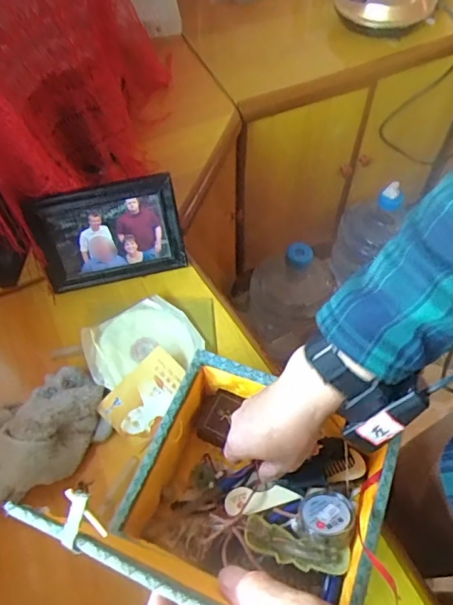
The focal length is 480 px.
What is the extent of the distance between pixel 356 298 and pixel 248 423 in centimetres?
14.5

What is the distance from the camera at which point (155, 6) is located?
1.026 meters

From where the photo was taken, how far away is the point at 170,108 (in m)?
0.869

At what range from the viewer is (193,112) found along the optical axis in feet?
2.844

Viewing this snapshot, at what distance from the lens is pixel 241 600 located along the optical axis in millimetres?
216

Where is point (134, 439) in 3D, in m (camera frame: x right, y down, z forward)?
(-0.103, 0.153, 0.537)

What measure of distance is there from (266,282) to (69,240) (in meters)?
0.682

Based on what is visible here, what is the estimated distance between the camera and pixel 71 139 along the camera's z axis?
2.363ft

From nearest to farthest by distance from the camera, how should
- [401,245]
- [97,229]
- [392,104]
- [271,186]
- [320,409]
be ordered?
[401,245]
[320,409]
[97,229]
[392,104]
[271,186]

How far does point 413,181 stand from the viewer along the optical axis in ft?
4.236

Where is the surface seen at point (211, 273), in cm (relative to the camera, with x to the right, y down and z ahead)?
(-3.9, -7.4, 121.3)

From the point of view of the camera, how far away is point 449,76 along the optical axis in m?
1.045

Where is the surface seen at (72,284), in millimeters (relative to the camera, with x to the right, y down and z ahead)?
(-206, -24, 644)

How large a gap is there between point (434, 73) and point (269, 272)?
0.571 meters

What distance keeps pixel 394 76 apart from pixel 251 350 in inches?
29.21

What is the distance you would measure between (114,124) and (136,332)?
39.1 centimetres

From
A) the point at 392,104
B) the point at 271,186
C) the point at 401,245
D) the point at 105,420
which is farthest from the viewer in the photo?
the point at 271,186

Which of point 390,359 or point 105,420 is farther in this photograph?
point 105,420

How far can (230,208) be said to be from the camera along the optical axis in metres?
1.114

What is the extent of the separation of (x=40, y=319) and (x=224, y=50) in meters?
0.782

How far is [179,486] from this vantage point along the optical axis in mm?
504

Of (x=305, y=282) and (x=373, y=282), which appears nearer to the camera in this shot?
(x=373, y=282)
